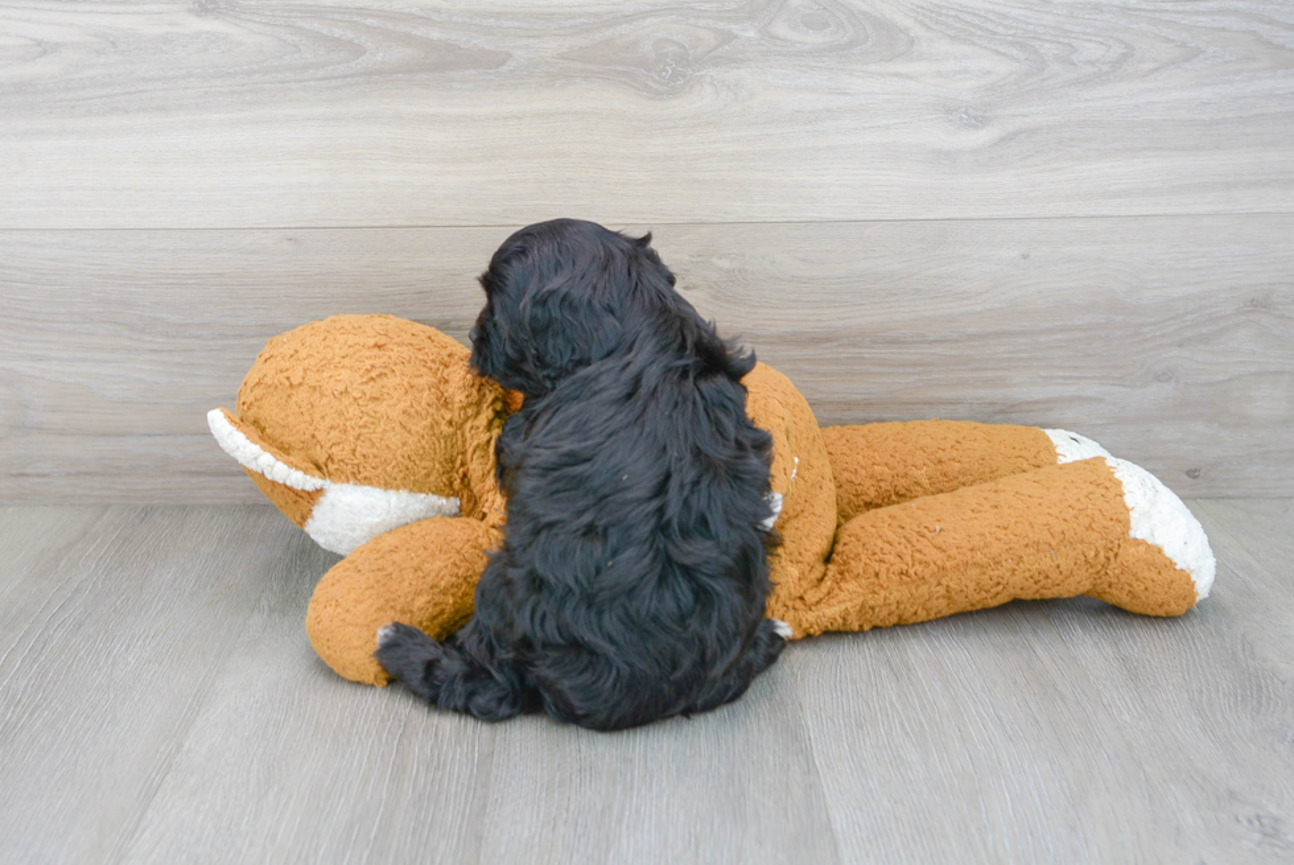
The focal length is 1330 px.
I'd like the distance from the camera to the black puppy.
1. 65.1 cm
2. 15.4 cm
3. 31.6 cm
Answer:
1.
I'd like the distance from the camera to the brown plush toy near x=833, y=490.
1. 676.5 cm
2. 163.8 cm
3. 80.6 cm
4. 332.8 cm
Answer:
3.
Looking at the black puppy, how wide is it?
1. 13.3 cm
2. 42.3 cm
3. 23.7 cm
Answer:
1.
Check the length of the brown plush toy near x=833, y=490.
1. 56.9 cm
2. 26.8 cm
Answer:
1.
